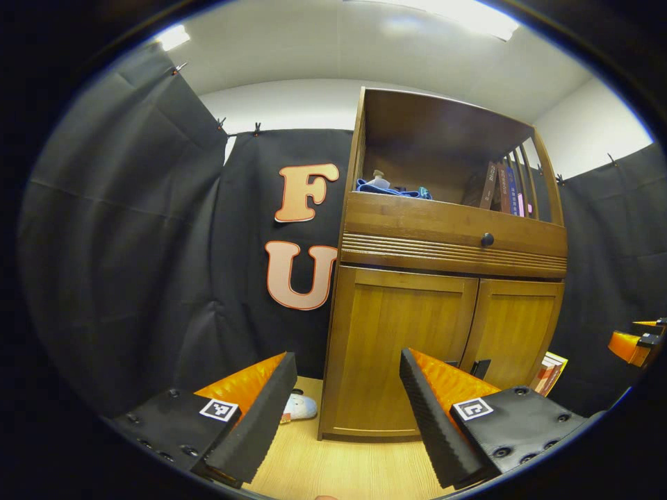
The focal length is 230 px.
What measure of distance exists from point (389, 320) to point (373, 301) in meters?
0.054

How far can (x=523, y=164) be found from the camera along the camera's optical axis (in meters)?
0.527

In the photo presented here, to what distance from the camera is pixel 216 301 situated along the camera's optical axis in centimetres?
88.5

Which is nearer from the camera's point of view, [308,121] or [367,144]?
[367,144]

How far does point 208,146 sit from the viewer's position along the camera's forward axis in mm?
862

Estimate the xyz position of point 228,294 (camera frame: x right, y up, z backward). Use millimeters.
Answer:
(-485, -226, -922)

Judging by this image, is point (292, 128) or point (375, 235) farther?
point (292, 128)

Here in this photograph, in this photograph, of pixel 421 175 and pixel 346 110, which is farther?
pixel 346 110

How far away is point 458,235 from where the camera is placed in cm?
37.1

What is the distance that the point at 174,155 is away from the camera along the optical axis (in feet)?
2.111

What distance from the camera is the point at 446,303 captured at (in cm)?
37.3

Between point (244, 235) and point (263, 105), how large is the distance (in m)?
1.047

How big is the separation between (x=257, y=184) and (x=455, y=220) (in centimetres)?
92.9

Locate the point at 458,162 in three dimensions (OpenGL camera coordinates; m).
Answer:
(0.532, 0.437, -0.783)

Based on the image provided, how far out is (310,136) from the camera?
1.047m

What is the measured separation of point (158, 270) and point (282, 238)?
54.8cm

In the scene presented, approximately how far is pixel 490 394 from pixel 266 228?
100.3 cm

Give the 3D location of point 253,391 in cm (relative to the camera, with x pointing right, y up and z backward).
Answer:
(-4.4, -8.5, -9.0)

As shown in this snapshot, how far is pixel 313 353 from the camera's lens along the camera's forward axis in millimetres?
916

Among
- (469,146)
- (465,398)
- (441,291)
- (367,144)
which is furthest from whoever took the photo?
(367,144)

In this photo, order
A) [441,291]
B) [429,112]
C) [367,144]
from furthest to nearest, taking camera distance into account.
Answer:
[367,144] > [429,112] > [441,291]

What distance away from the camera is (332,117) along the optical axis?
1.101 meters

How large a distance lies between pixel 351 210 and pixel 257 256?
687 millimetres
